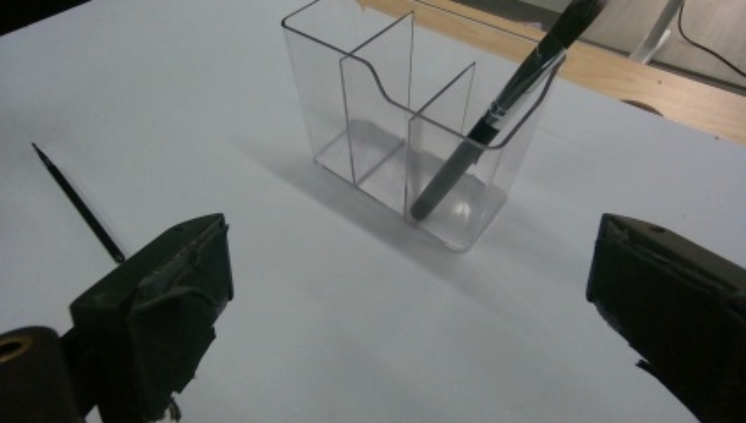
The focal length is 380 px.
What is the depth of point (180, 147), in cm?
28.8
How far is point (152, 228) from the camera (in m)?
0.244
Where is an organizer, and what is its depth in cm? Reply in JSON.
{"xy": [389, 124], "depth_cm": 18.5}
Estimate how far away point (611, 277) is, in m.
0.083
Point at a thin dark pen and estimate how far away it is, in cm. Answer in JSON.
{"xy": [76, 200], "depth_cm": 25.8}
